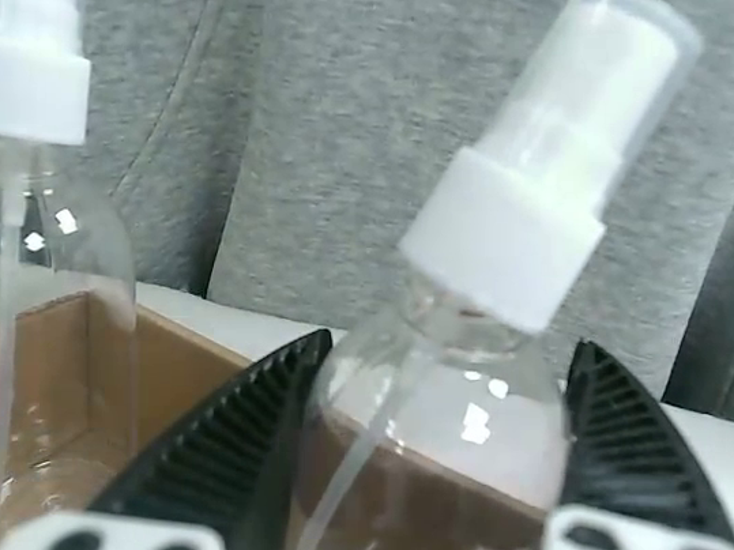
What is the depth value of the point at (624, 320)? (in cm) Just the number.
Answer: 23.0
For the log: distance between the point at (267, 243) and the point at (512, 14)? (in cm) Just the number.
Answer: 12.6
Which one is more distant from the lens: the point at (512, 14) or the point at (267, 243)?
Answer: point at (267, 243)
What's the depth of the point at (162, 151) in this frame? (in cm) Just the number.
Answer: 25.4
Less than 40 cm between the lens and the point at (106, 21)? True or false?
Answer: true
What's the length of the vector from the point at (624, 320) to the point at (106, 21)? (in cm) Just the number.
Answer: 22.4
Please tell me the depth of the point at (631, 334) as seen from the camera. (in cm) Just the number.
Answer: 23.2
